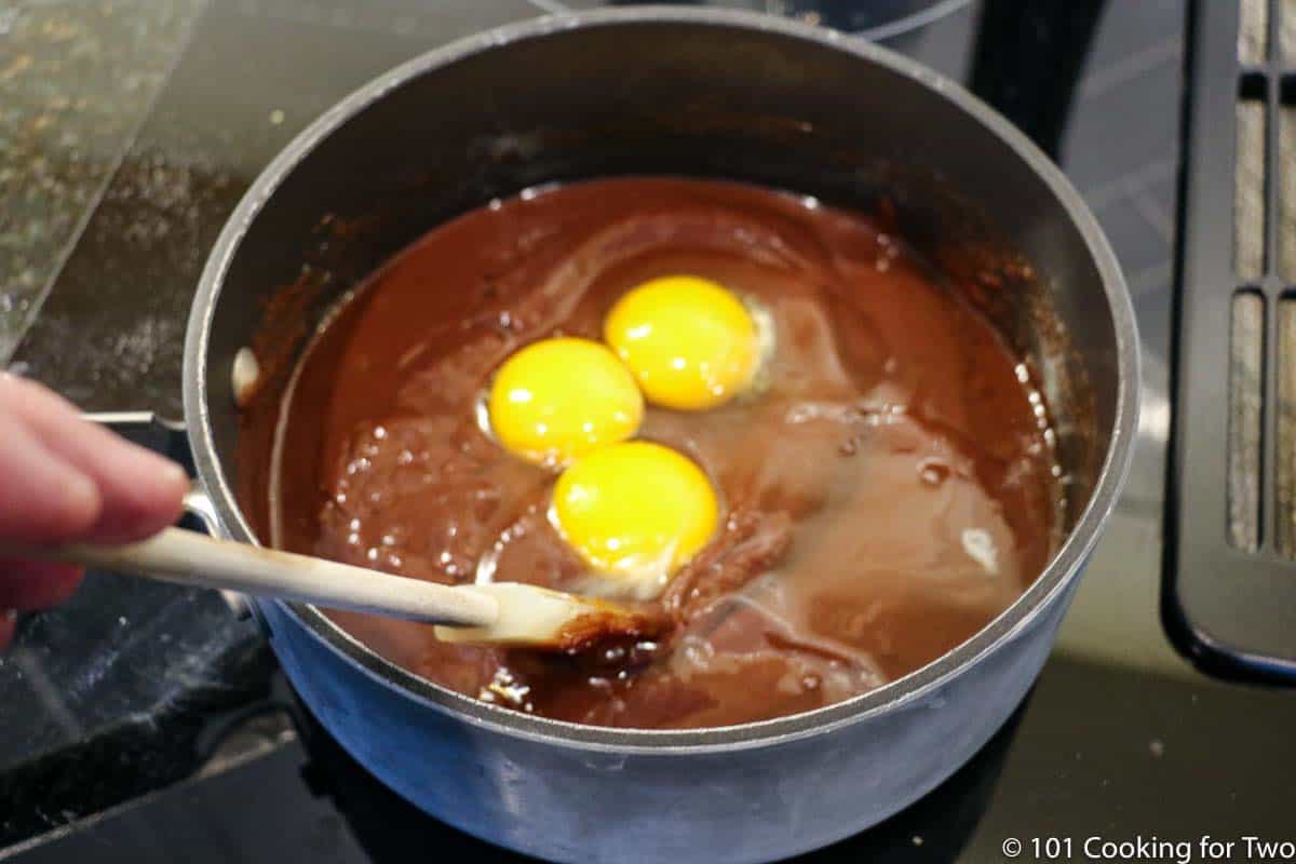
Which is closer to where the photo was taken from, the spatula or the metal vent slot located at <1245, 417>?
The spatula.
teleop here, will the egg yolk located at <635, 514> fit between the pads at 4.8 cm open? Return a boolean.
True
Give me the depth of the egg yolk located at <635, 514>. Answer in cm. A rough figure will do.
Around 45 cm.
